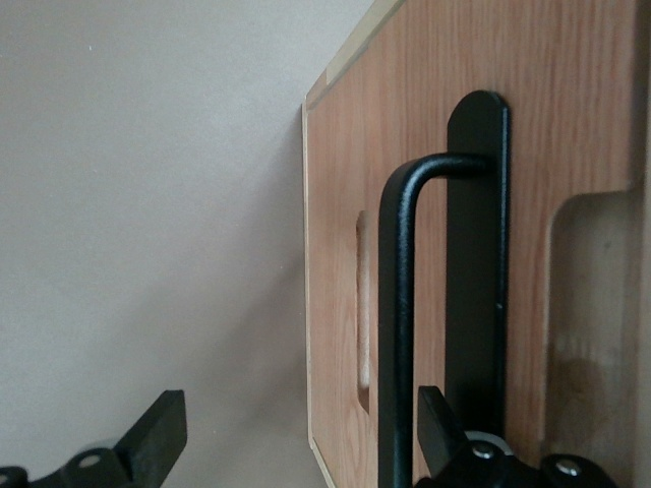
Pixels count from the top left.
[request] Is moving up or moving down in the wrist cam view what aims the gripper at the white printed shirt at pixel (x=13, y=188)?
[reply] Not in the image.
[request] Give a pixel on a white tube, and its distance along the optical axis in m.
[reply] White tube not visible.
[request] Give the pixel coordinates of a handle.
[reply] (x=402, y=306)
